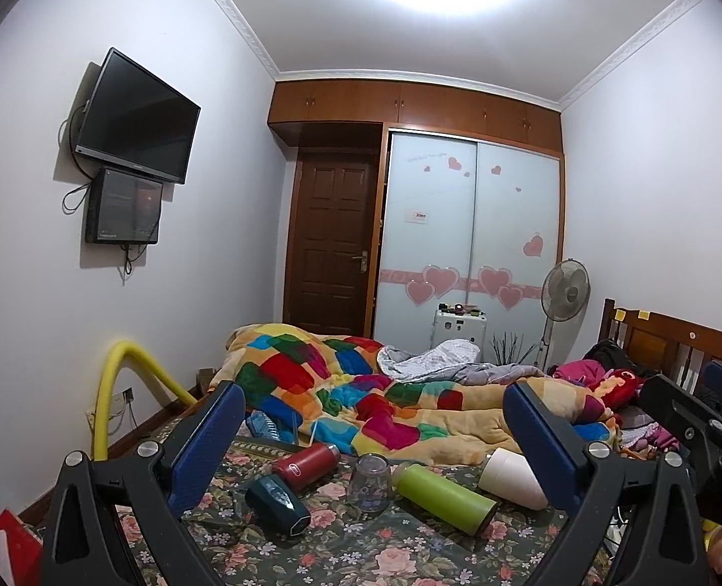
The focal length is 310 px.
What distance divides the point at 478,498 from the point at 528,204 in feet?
7.637

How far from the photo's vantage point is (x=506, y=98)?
78.97 inches

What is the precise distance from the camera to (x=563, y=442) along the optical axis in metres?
0.066

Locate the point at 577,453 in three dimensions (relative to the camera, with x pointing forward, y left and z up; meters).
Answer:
(0.061, -0.058, -0.044)

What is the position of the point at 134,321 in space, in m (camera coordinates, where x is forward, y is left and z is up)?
(1.137, 1.037, -0.126)

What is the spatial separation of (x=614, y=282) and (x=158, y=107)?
2.552 meters

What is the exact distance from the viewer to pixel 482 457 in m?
0.658

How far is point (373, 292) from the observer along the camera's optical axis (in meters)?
2.306

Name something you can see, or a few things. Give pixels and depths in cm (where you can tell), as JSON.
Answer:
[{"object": "floral bedsheet", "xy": [353, 566]}, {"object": "white bottle", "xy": [512, 478], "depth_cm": 38.5}, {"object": "dark teal cup", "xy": [278, 503], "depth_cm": 34.2}, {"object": "clear glass cup", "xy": [370, 483]}, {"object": "red bottle", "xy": [307, 465], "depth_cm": 44.6}, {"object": "colourful quilt", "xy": [374, 399], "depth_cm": 87.6}]

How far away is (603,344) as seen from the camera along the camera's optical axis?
49.13 inches

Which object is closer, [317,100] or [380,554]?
[380,554]

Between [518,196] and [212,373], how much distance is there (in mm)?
2551

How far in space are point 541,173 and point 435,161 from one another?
0.898 m

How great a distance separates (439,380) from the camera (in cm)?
102.8

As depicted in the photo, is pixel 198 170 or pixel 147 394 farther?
pixel 198 170

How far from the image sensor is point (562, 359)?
1944 millimetres

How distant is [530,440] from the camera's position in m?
0.079

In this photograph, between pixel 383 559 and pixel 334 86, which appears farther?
pixel 334 86
